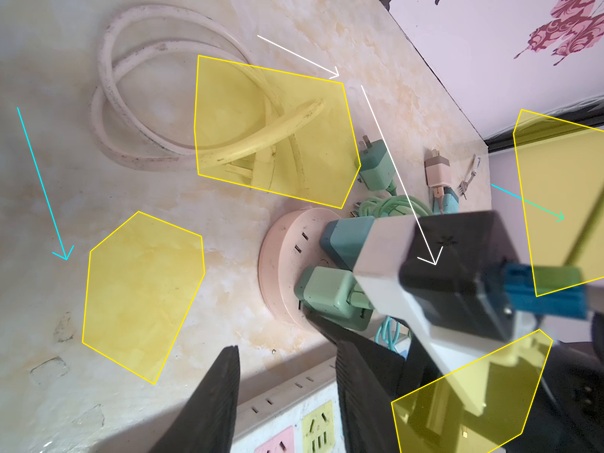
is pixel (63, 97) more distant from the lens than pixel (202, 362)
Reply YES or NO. NO.
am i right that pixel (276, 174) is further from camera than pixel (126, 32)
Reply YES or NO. YES.
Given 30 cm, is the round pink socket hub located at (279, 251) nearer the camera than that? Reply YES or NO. YES.
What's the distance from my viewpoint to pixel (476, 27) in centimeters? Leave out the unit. 48.3
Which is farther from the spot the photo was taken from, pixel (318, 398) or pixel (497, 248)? pixel (318, 398)
